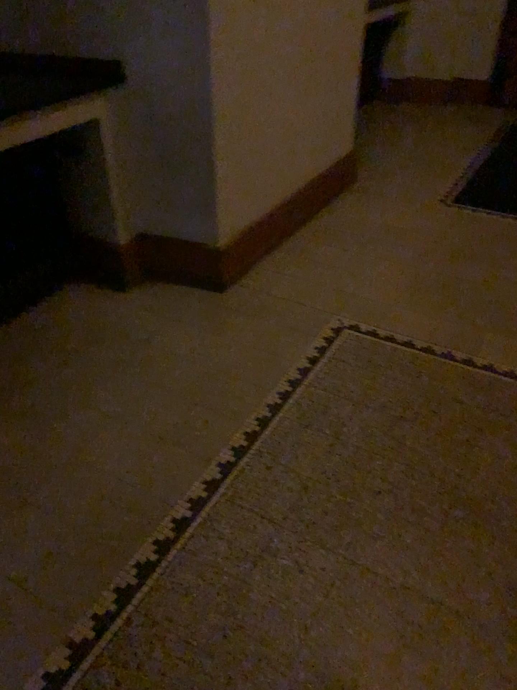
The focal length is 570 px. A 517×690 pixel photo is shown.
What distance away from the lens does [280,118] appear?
2.79 metres

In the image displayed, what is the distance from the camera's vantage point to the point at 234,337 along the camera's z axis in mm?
2398

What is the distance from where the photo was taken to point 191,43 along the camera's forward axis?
2.15 meters

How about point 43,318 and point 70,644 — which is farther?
point 43,318

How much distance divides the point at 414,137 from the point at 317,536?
3991mm

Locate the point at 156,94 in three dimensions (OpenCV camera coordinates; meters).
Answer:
(-0.41, -0.99, 2.31)

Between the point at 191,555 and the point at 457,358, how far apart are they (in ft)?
4.32

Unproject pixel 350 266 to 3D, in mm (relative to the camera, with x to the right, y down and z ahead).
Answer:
(472, -360, 2900)

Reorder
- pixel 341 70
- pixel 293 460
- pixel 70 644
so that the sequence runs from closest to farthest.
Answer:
1. pixel 70 644
2. pixel 293 460
3. pixel 341 70

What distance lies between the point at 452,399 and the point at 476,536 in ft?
1.92

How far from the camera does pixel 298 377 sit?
218 cm

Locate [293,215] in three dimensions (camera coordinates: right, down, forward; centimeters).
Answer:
(20, -68, 319)

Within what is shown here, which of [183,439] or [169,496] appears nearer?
[169,496]

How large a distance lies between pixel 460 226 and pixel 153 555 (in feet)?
8.46

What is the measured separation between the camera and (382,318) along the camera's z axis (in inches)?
99.1

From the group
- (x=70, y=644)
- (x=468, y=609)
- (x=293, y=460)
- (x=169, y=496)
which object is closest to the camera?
(x=70, y=644)

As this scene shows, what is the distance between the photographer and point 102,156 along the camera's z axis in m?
2.39

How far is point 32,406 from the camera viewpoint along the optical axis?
2.04 meters

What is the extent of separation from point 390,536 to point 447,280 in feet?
5.05

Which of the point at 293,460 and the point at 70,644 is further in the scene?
the point at 293,460

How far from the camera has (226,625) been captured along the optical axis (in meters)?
1.40

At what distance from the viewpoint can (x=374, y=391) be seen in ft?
6.97

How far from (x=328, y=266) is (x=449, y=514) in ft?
4.98
